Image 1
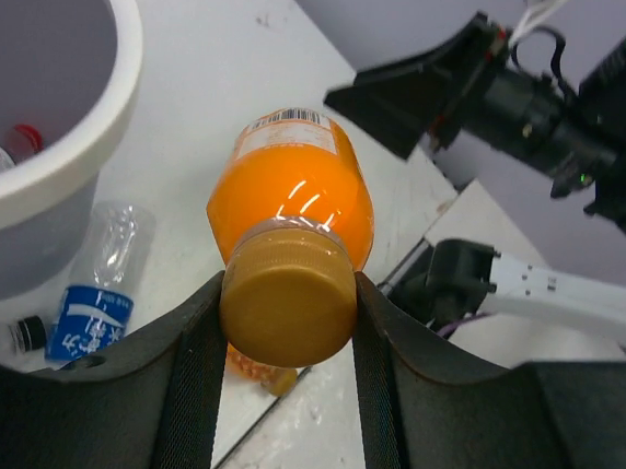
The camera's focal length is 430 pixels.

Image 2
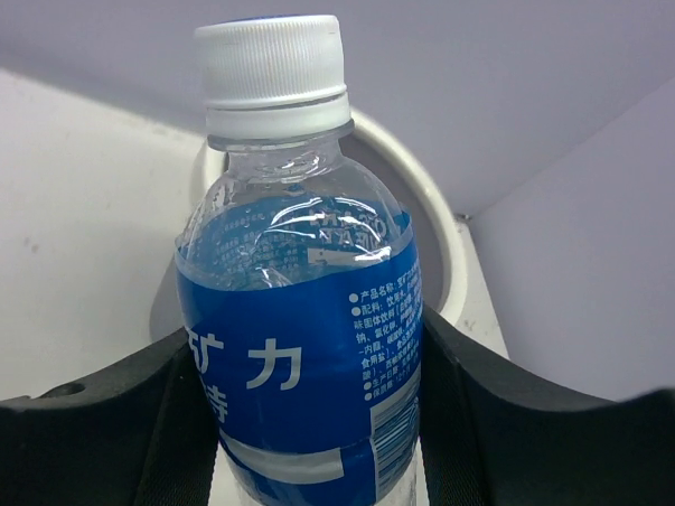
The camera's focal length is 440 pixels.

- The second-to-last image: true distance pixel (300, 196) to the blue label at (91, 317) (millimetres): 319
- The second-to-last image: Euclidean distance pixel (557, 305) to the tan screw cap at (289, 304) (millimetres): 449
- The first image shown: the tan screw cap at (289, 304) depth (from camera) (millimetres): 119
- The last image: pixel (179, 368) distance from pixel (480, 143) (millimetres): 823
